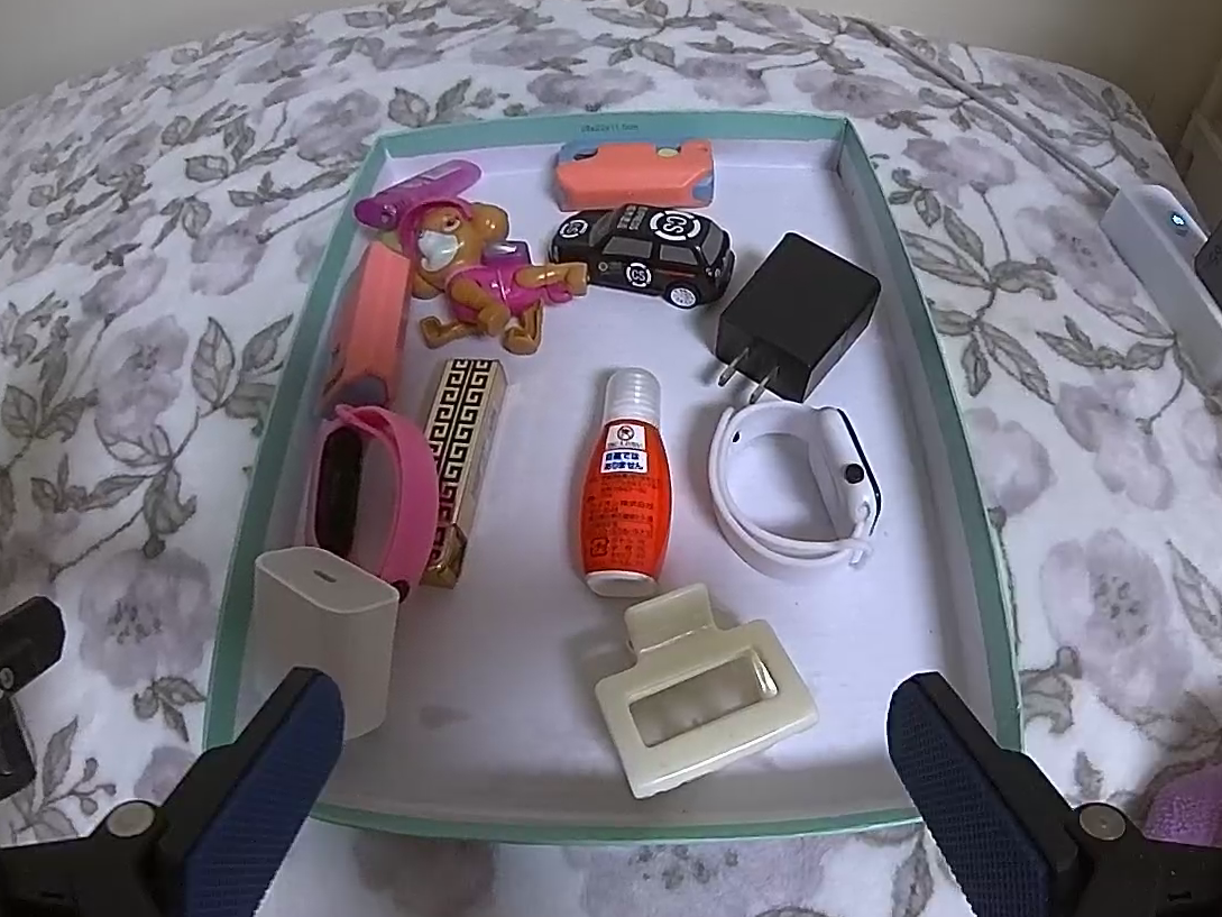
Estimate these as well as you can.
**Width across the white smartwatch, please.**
48 mm

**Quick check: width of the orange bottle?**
26 mm

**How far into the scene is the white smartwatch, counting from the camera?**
193 mm

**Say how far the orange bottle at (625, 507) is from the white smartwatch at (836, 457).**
64 mm

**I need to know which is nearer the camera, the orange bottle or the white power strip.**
the orange bottle

